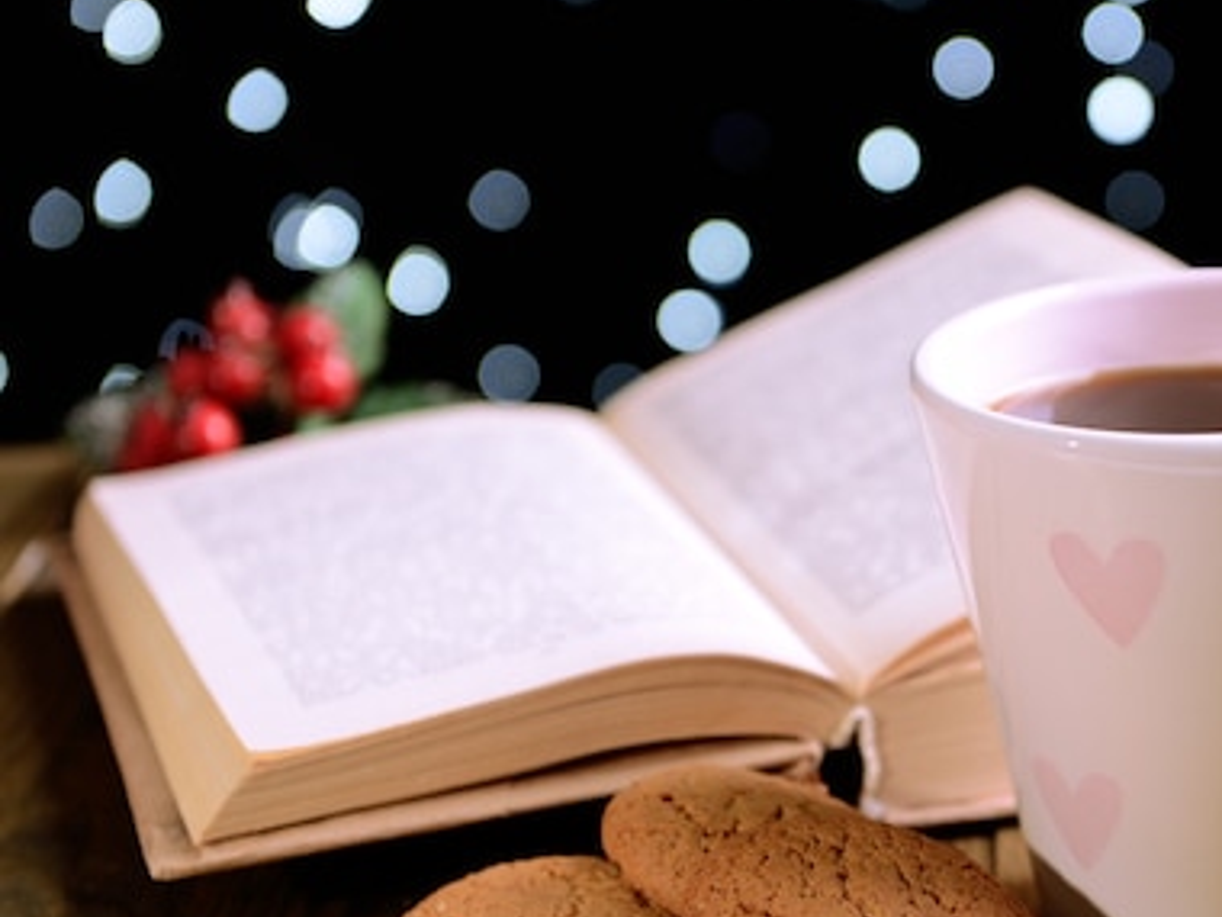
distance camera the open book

Depth: 0.637 meters.

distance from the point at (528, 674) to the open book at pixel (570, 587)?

Just about 0.031 meters.

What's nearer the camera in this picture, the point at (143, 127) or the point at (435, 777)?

Closer: the point at (435, 777)

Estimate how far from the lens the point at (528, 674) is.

0.609 meters or so.

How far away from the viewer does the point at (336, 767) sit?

About 0.599 meters from the camera.

